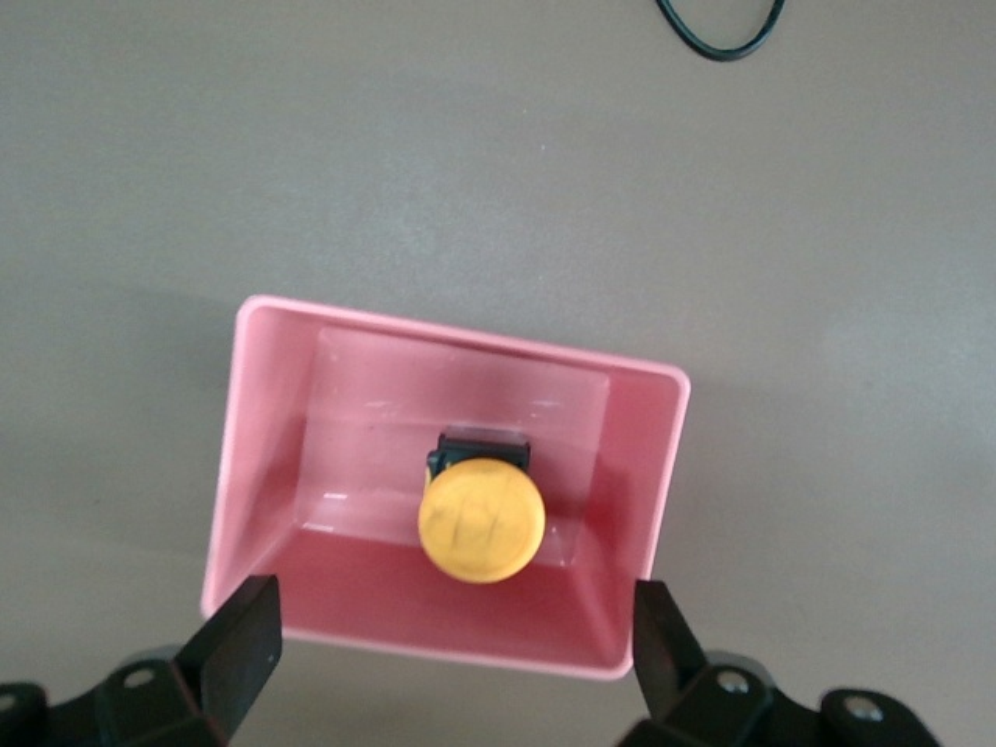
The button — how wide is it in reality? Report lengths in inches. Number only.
1.5
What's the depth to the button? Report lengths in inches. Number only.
7.2
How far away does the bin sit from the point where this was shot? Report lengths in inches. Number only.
7.5
